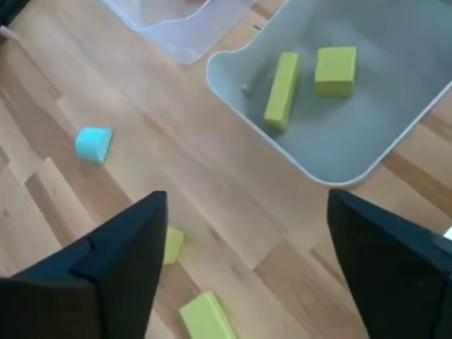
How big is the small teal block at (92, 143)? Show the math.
Real size ≈ 3.5 cm
Endpoints: (89, 159), (96, 127)
Apparent size = √((96 - 89)² + (159 - 127)²) = 33 px
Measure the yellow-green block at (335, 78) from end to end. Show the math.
Real size ≈ 4.0 cm
Endpoints: (335, 47), (335, 96)
Apparent size = 96 - 47 = 49 px
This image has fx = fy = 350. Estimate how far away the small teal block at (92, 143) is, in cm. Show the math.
Distance from the camera = focal length · real size / apparent size = 350 · 3.5 / 33 = 37.1 cm
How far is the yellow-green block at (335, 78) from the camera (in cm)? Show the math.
Distance from the camera = focal length · real size / apparent size = 350 · 4.0 / 49 = 28.6 cm
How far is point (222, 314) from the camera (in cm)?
28.2
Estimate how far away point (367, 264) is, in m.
0.082
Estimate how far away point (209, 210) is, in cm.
32.1
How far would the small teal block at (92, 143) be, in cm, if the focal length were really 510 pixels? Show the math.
Distance from the camera = focal length · real size / apparent size = 510 · 3.5 / 33 = 54.1 cm
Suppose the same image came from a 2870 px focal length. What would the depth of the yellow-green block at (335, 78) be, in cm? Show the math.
Distance from the camera = focal length · real size / apparent size = 2870 · 4.0 / 49 = 234.3 cm
